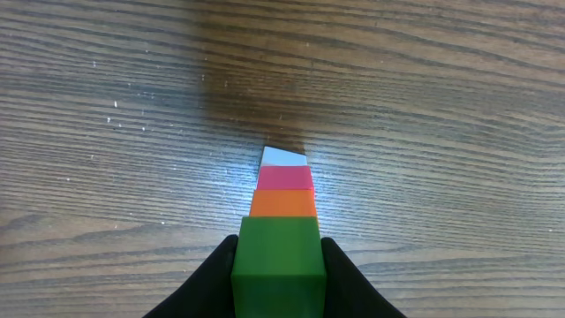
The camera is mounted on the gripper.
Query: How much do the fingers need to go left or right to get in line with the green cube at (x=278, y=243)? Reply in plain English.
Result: Maybe 0.001 metres left.
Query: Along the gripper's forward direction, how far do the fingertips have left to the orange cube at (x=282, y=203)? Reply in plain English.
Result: Estimated 0.012 metres.
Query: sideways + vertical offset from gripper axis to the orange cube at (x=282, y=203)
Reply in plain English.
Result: Just 0.000 metres right and 0.011 metres up.
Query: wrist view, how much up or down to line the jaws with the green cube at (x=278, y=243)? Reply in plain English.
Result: Looks like 0.012 metres up.
